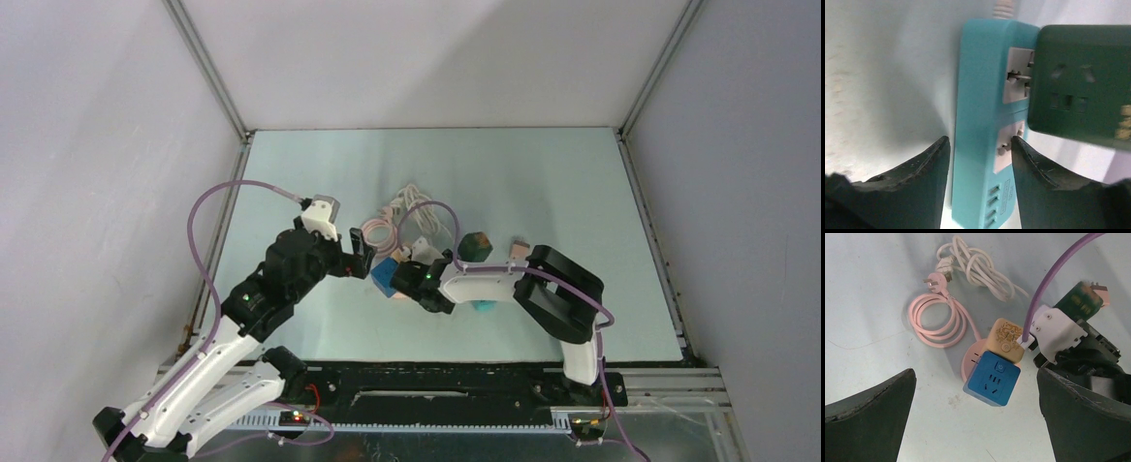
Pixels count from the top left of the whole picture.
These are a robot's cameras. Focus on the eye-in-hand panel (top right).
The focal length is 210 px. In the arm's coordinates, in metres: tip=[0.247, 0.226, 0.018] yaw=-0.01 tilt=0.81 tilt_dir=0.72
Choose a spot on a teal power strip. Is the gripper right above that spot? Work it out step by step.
Teal power strip: at (977, 87)
Where the gripper would land: (979, 141)
Gap right in the picture ~ -0.008 m
Gap up in the picture ~ 0.042 m
Picture right, in the arm's axes = (cos(yaw), sin(yaw)) = (cos(-0.01), sin(-0.01)) = (1.000, -0.010)
Picture up, in the arm's axes = (-sin(yaw), cos(yaw)) = (0.010, 1.000)
Move = gap right * picture right + gap up * picture up = -0.008 * (1.000, -0.010) + 0.042 * (0.010, 1.000) = (-0.008, 0.042) m
Target = tip + move = (0.247, 0.226) + (-0.008, 0.042) = (0.239, 0.268) m
Distance to move = sqrt((-0.008)**2 + 0.042**2) = 0.043 m
Lined up (within 0.02 m)? 0.043 >= 0.02, so no
